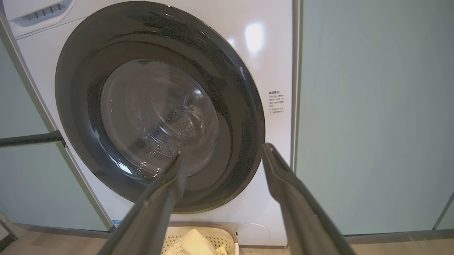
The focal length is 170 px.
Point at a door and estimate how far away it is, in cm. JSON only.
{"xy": [81, 88], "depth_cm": 36.8}
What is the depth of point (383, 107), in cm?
33.4
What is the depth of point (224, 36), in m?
0.305
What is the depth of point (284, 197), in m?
0.074
